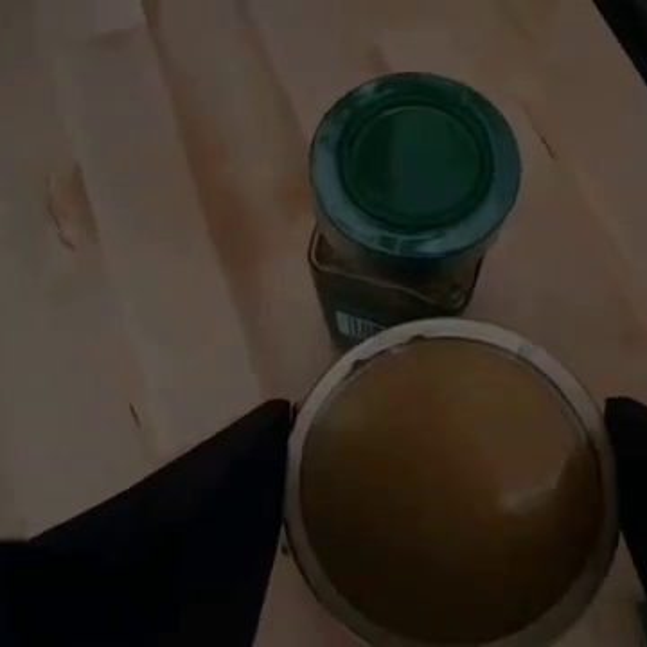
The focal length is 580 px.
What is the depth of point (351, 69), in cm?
26.0
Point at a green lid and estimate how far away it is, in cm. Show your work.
Location: (414, 142)
Edges: (311, 166), (518, 166)
Size in pixels = 518 - 311 = 207 px
Real size ≈ 4.5 cm
Distance = focal length * real size / size in pixels = 580 * 4.5 / 207 = 12.6 cm
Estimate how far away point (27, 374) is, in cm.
21.9
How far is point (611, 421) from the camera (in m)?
0.098
